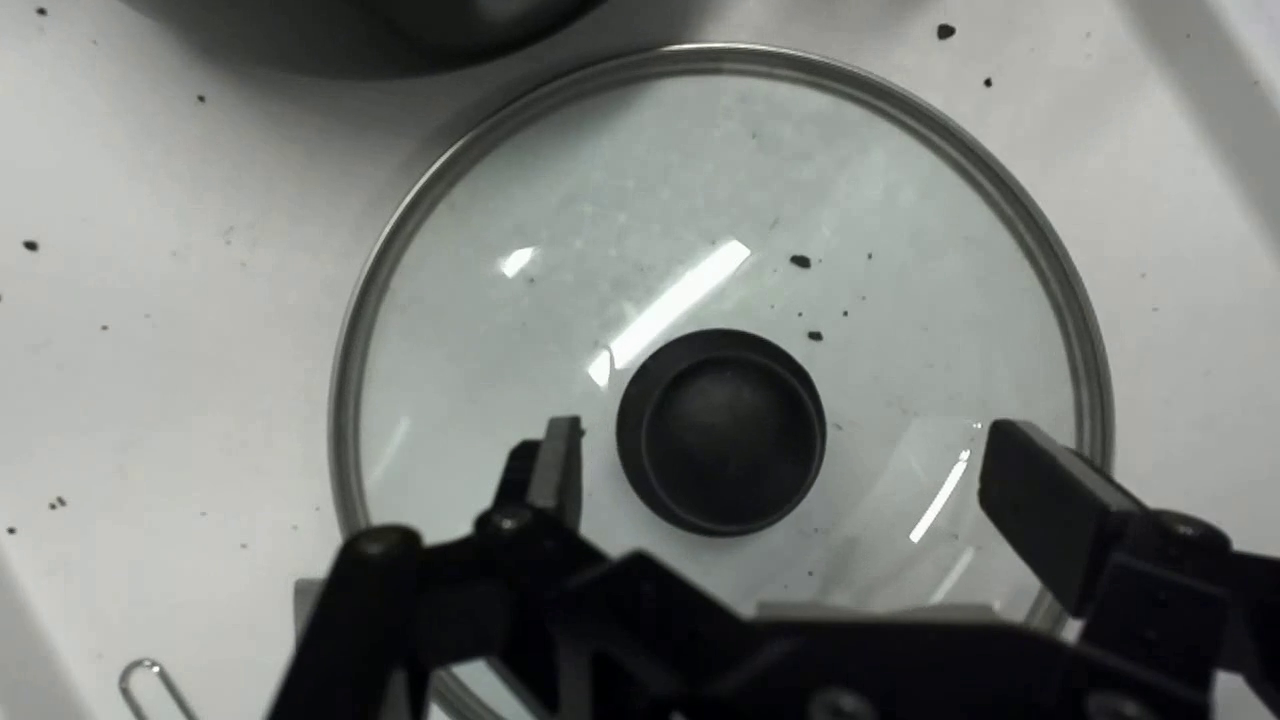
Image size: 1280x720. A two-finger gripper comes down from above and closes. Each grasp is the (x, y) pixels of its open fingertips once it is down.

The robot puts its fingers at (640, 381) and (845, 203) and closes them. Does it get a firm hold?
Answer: No

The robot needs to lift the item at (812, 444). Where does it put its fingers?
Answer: [[607, 508], [820, 338]]

